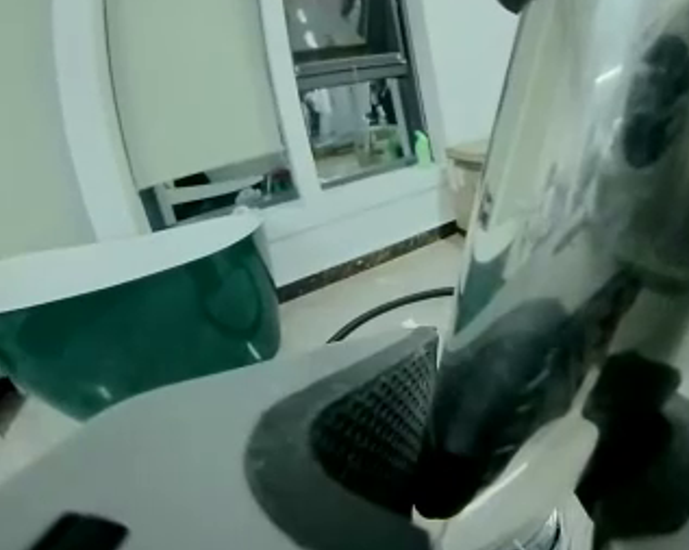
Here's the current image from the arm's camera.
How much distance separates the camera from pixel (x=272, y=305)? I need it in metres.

The estimated depth of pixel (x=272, y=305) from the camera is 1.421 m.

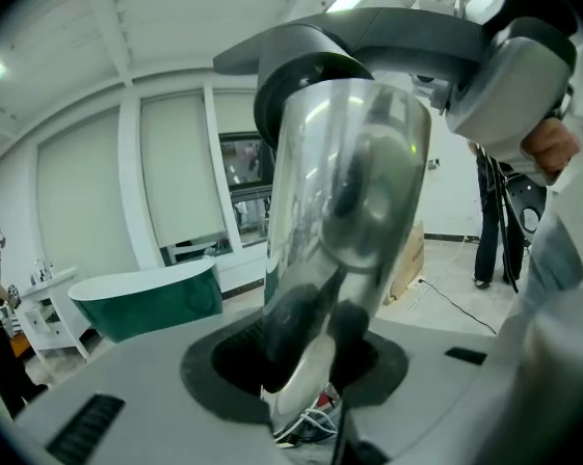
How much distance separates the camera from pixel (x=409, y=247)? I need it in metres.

The estimated depth of pixel (x=409, y=247) from the camera is 1.048 m.

